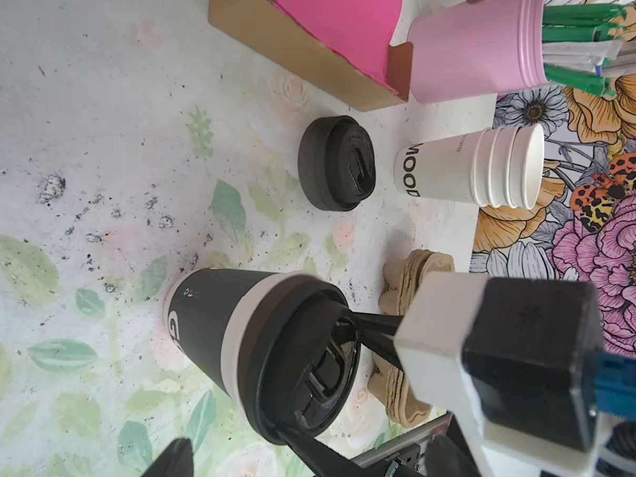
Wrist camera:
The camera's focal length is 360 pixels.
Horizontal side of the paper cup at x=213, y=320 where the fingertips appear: right
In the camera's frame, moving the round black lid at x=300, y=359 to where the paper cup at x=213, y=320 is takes 5.2 cm left, 1.3 cm up and 3.2 cm forward.
